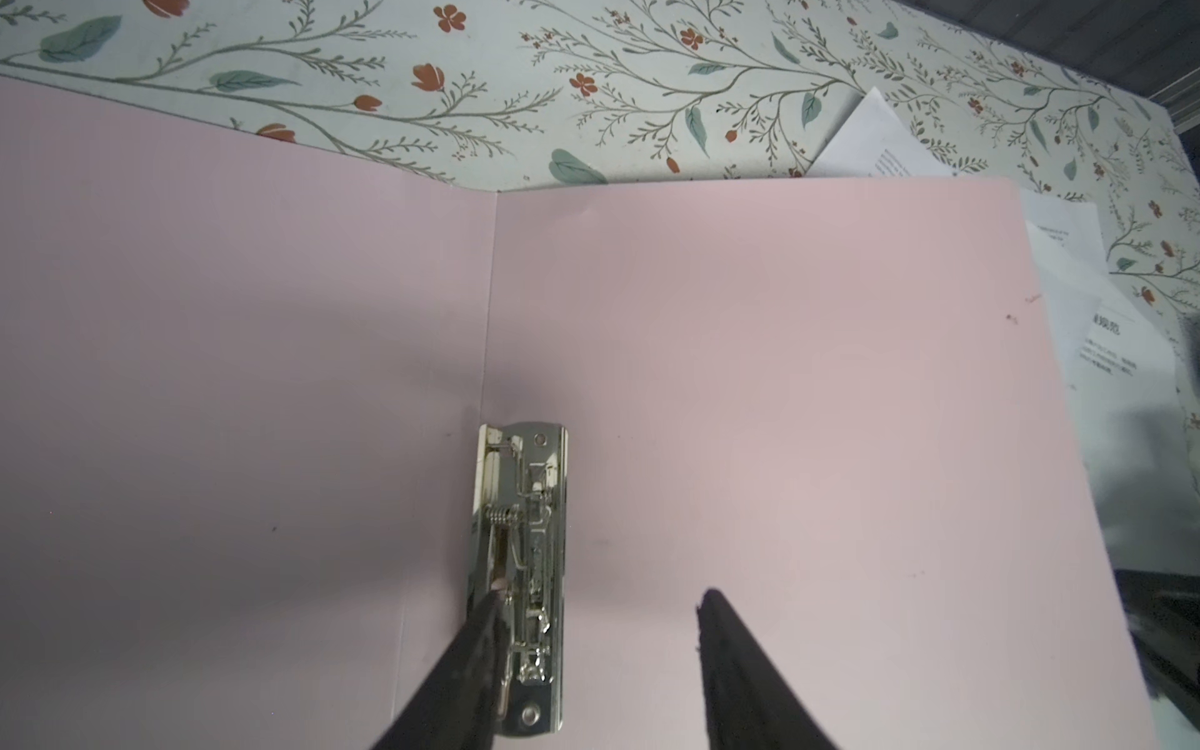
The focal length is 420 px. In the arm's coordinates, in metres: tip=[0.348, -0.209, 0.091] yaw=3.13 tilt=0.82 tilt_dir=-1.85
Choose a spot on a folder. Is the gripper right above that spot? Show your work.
Folder: at (779, 389)
Where the gripper would land: (550, 585)
Gap right in the image ≈ 0.106 m
Gap up in the image ≈ 0.074 m
Image right, in the arm's axes = (cos(yaw), sin(yaw)) = (cos(3.13), sin(3.13)) = (-1.000, 0.012)
Image up, in the arm's axes = (-sin(yaw), cos(yaw)) = (-0.012, -1.000)
Move = gap right × image right + gap up × image up = 0.106 × (-1.000, 0.012) + 0.074 × (-0.012, -1.000) = (-0.107, -0.073) m
Goal = tip + move = (0.348, -0.209) + (-0.107, -0.073) = (0.241, -0.282) m
Distance to move = √((-0.107)² + (-0.073)²) = 0.130 m
Lined up (within 0.02 m)? 0.130 ≥ 0.02, so no
